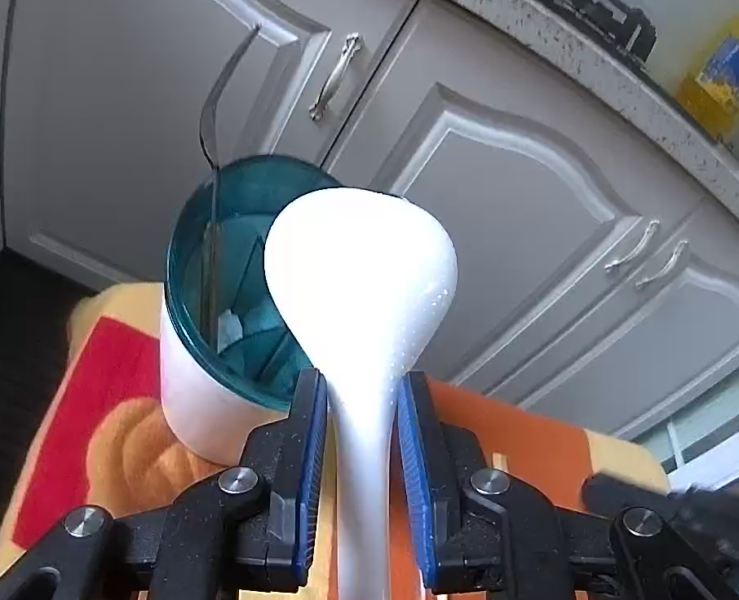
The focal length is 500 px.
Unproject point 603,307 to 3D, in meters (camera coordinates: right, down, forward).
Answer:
(0.357, 0.016, 0.712)

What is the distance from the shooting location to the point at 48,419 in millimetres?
243

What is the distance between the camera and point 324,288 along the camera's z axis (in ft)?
0.43

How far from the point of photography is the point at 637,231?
597 mm

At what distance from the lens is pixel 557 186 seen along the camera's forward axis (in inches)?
22.22

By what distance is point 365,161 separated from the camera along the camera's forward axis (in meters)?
0.56

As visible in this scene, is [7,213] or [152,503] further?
[7,213]

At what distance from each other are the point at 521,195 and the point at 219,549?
1.893ft

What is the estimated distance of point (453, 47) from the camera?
455 mm

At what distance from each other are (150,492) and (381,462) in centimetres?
19.4

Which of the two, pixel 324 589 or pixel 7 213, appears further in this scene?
pixel 7 213

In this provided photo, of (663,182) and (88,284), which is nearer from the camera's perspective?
(663,182)

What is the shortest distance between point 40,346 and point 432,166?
2.167ft

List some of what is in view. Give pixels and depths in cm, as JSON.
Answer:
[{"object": "white ceramic spoon", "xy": [361, 273], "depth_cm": 13.3}, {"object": "floral holder", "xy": [201, 386], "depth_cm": 20.3}]

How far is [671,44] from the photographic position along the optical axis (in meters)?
0.86

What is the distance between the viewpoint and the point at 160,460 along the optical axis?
26.4 centimetres

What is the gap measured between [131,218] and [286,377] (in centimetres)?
52.8

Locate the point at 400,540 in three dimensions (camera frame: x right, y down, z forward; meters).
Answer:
(0.021, 0.159, 0.305)
